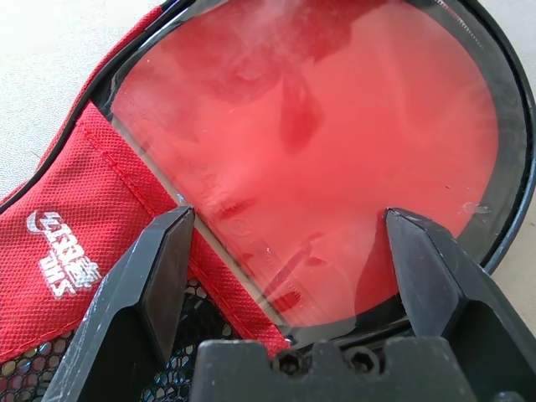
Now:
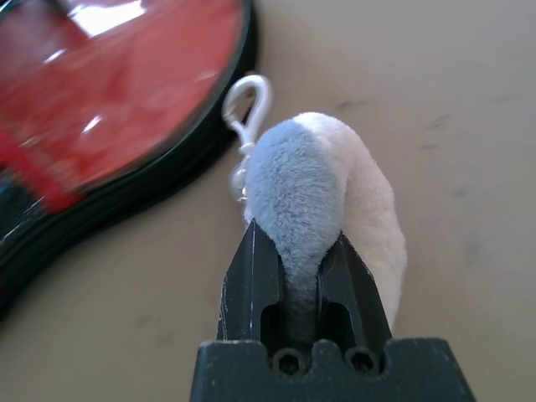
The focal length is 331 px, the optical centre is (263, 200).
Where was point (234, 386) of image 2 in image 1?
on the gripper
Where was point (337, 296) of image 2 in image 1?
on the gripper
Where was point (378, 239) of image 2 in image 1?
out of view
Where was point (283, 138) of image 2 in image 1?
out of view
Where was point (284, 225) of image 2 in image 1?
out of view
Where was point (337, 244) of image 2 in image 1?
on the gripper
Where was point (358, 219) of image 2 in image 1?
out of view
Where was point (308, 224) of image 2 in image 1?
out of view
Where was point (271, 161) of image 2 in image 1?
out of view
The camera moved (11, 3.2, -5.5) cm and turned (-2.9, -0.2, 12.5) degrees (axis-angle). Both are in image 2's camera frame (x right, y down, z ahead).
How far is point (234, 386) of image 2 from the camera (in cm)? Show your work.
Match in image 1: it moves with the camera, so can't triangulate
Depth: about 5.4 cm
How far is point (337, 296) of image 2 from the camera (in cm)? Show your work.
Match in image 1: it moves with the camera, so can't triangulate
Depth: about 8.0 cm
